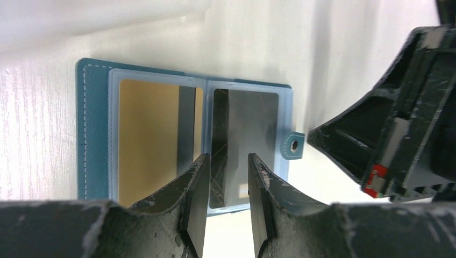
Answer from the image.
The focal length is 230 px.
[INFO] L/R of the card holder @ <160, 115> w.r.t. gripper: left
[INFO] tool tip to the card holder @ <160, 115> along axis: 2.0 cm
